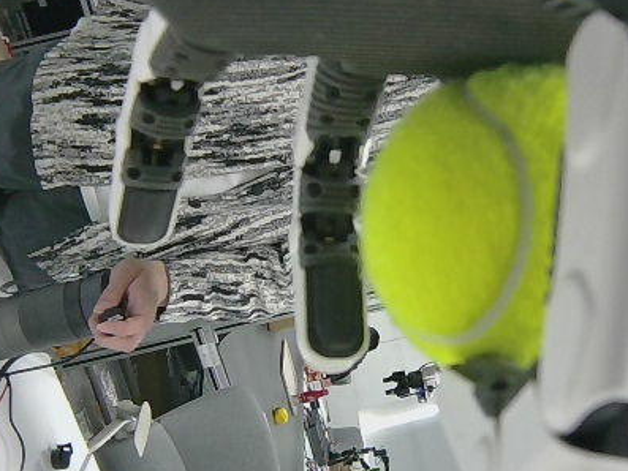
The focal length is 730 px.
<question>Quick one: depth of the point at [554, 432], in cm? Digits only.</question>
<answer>5.7</answer>
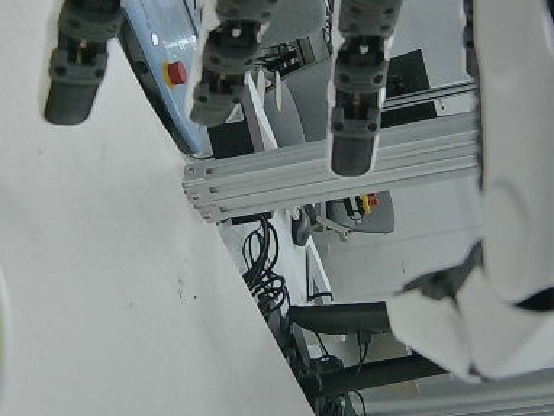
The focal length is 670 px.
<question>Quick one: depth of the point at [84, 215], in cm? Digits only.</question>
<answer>45.0</answer>
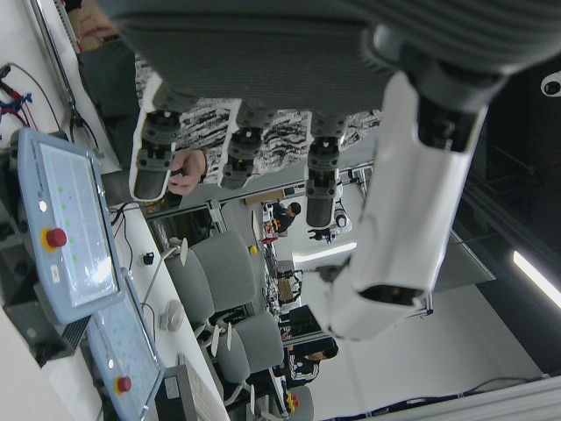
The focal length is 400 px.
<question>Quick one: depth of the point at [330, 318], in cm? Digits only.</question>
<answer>9.2</answer>
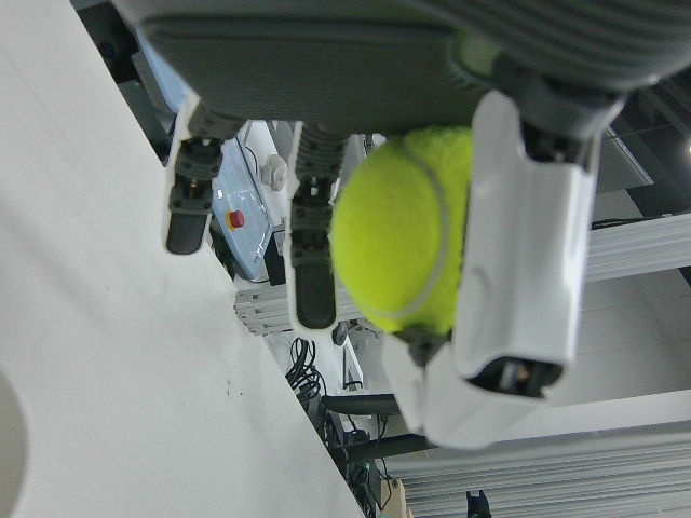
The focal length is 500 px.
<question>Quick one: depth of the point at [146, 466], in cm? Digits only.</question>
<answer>41.7</answer>
